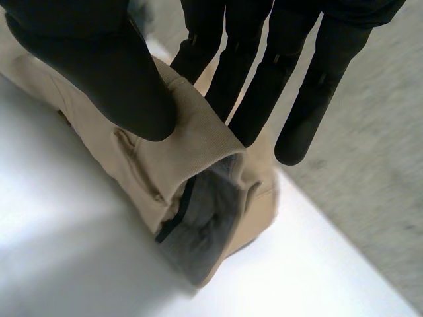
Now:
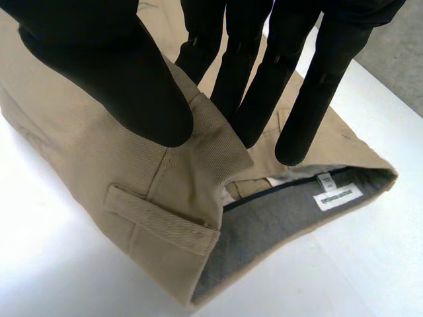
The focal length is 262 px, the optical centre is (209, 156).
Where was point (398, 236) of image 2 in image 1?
out of view
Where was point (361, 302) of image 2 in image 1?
out of view
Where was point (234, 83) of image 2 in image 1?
moved
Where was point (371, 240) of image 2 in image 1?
out of view
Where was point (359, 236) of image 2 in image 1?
out of view
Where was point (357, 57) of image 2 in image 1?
hidden
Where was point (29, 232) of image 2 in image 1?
out of view
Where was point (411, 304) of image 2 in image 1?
out of view
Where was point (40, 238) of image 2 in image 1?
out of view
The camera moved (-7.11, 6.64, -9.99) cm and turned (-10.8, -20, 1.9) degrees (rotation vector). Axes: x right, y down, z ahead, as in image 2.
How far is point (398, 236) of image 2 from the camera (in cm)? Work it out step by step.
Match in image 1: out of view, so can't triangulate
Depth: about 26.9 cm
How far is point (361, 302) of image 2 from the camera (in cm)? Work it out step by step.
Match in image 1: out of view, so can't triangulate
Depth: about 20.7 cm
